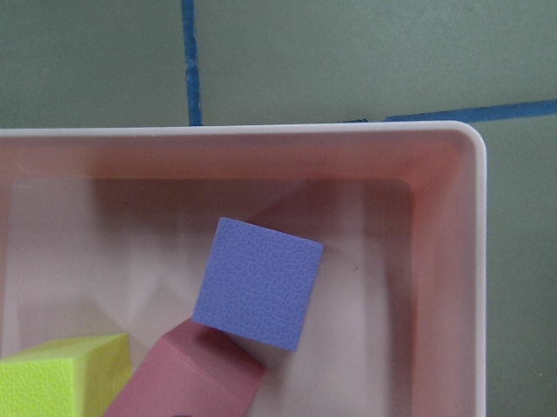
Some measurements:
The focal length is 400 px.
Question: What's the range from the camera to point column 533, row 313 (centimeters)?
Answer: I'd say 26.4 cm.

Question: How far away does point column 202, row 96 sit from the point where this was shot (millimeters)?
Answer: Around 303 mm.

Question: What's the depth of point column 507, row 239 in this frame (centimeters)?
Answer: The camera is 26.9 cm from point column 507, row 239.

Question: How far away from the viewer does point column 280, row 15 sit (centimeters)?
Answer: The depth is 30.0 cm.

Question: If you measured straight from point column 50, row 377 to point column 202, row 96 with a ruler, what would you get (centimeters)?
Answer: It's about 20.9 cm.

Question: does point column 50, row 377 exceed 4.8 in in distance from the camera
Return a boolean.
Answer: True

